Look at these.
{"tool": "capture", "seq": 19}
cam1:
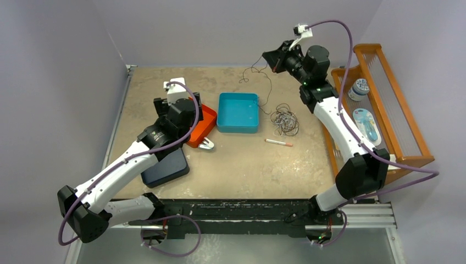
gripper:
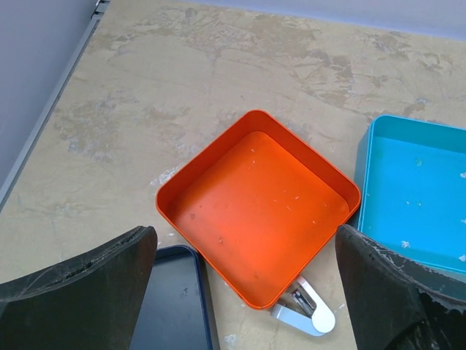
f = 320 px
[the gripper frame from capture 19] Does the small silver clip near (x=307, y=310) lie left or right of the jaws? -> right
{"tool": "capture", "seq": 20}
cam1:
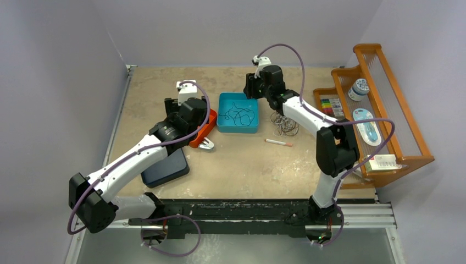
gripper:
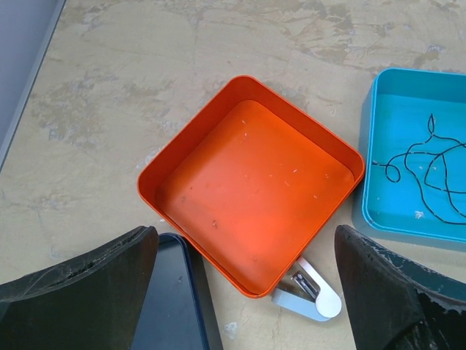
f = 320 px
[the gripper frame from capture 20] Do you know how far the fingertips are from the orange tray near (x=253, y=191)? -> ~234 millimeters
